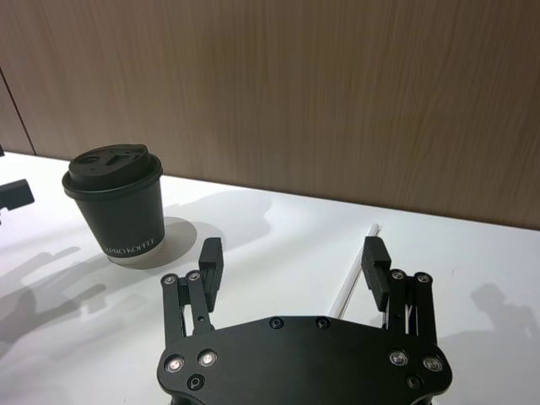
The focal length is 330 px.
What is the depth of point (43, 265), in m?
0.35
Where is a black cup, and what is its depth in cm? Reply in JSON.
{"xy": [111, 180], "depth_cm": 29.3}
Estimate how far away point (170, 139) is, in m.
0.48
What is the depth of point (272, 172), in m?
0.45
